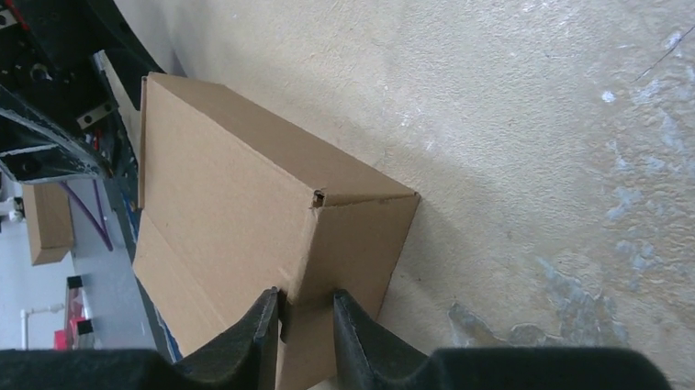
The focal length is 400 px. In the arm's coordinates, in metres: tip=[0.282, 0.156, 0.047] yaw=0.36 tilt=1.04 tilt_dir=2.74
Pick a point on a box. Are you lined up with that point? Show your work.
Box: pixel (272, 213)
Where the gripper would land if it went straight down: (381, 268)
Error right in the picture ~ -0.009 m
Error up in the picture ~ 0.028 m
Picture right, in the arm's axes = (cos(yaw), sin(yaw)) = (cos(0.36), sin(0.36)) = (0.936, 0.352)
Picture up, in the arm's axes = (-sin(yaw), cos(yaw)) = (-0.352, 0.936)
Move = error right * picture right + error up * picture up = -0.009 * (0.936, 0.352) + 0.028 * (-0.352, 0.936) = (-0.018, 0.023) m
New position = tip + move = (0.282, 0.156) + (-0.018, 0.023) = (0.264, 0.179) m
Length of the move = sqrt((-0.018)**2 + 0.023**2) = 0.029 m
Lined up (within 0.02 m)? 0.029 >= 0.02, so no
